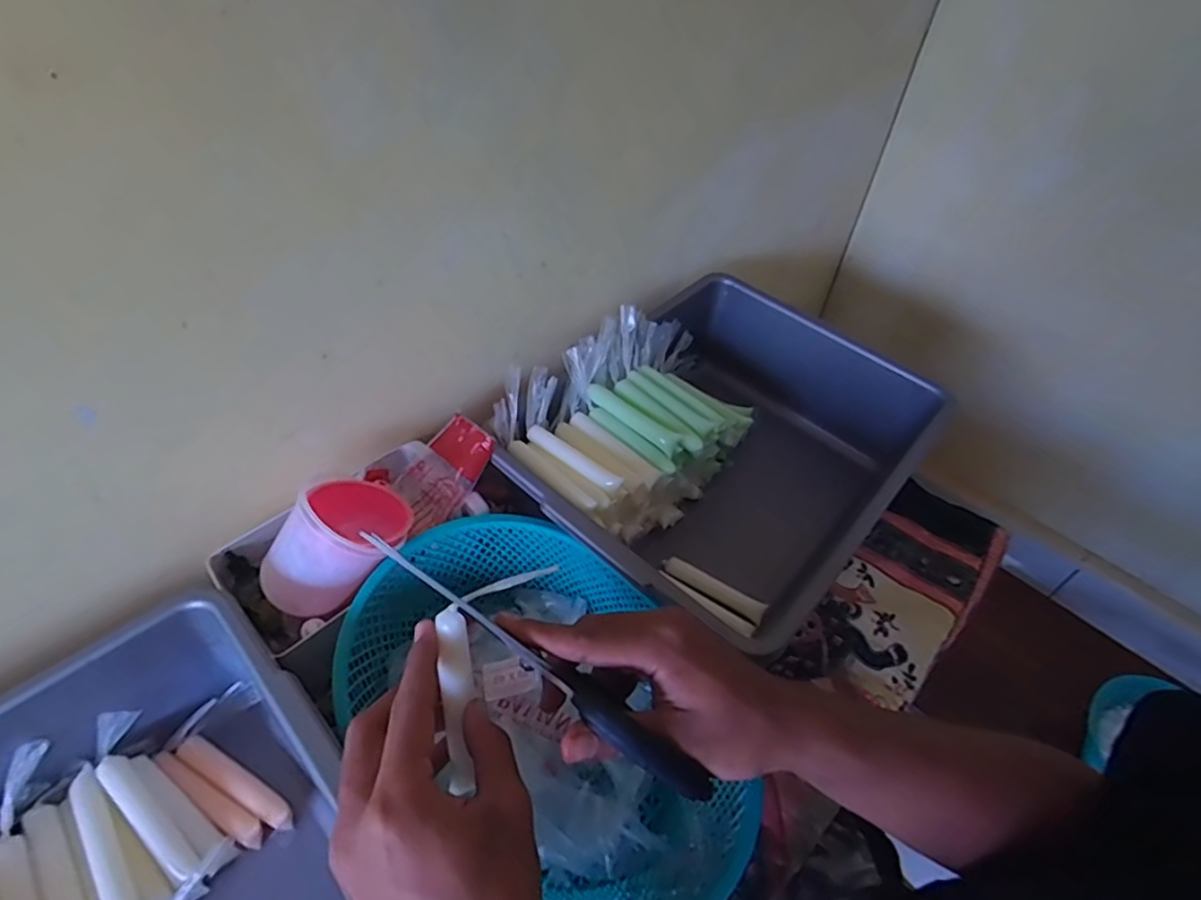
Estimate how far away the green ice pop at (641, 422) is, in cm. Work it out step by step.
Opposite edges: (589, 386), (682, 452)
True size: about 10.7 cm
Apparent size = sqrt((682 - 589)^2 + (452 - 386)^2) = 114 px
Focal length: about 610 px
Depth = focal length * true size / apparent size = 610 * 10.7 / 114 = 57.3 cm
